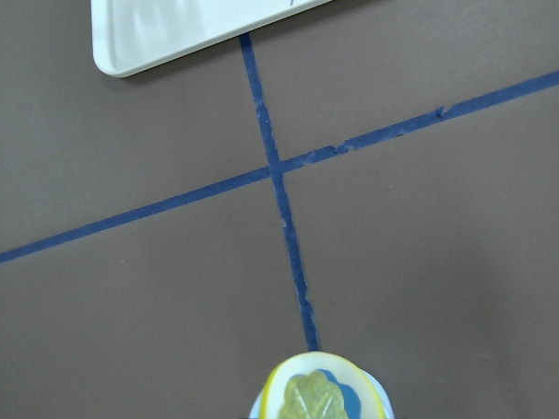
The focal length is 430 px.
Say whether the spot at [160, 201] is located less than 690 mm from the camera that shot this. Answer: Yes.
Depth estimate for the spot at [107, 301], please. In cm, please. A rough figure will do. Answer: 37 cm.
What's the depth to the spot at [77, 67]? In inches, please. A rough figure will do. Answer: 17 in.
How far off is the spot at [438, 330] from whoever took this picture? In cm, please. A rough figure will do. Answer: 28 cm.
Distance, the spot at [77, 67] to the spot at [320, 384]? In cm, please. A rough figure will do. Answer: 41 cm.
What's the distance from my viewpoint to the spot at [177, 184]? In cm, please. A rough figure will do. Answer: 37 cm.
